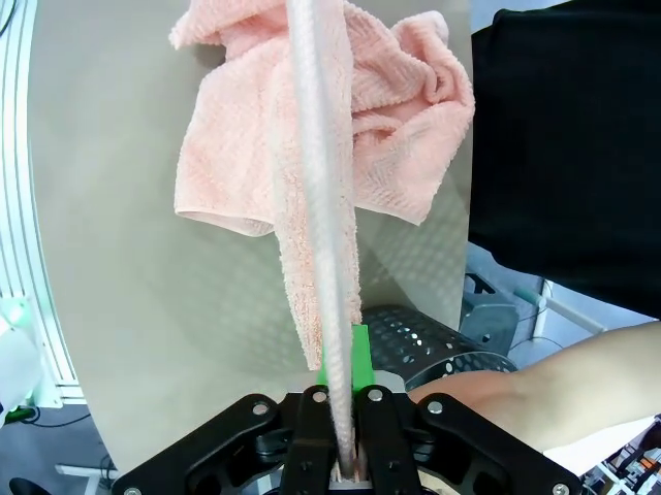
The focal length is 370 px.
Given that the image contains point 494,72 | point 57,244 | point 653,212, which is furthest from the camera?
point 494,72

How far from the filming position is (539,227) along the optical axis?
0.442m

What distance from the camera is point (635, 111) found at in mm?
270

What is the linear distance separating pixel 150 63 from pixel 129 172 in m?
0.135

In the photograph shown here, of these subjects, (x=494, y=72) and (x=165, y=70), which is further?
(x=494, y=72)

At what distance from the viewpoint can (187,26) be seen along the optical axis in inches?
12.27

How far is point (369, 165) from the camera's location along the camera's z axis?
18.34 inches

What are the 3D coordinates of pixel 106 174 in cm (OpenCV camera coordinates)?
(-27.2, -9.6, 38.9)

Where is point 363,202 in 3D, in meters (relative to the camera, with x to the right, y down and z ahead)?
(0.040, -0.066, 0.473)

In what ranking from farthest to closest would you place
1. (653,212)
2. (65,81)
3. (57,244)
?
(57,244) → (65,81) → (653,212)

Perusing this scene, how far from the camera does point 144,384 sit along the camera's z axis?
0.470 meters

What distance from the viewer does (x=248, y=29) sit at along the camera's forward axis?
12.84 inches

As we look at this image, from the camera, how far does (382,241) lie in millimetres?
503

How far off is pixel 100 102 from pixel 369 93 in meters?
0.325

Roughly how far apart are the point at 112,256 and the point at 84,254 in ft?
0.133

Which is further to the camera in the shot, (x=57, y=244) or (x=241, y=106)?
(x=57, y=244)

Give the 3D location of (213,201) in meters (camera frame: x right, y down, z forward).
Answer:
(-0.130, -0.058, 0.396)

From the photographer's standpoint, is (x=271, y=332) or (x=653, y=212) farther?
(x=271, y=332)

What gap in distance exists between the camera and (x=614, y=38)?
0.895ft

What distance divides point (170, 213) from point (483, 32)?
1.735ft

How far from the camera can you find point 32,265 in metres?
0.508

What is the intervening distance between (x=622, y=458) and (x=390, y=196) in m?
3.551

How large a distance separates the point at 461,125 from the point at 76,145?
0.476 meters
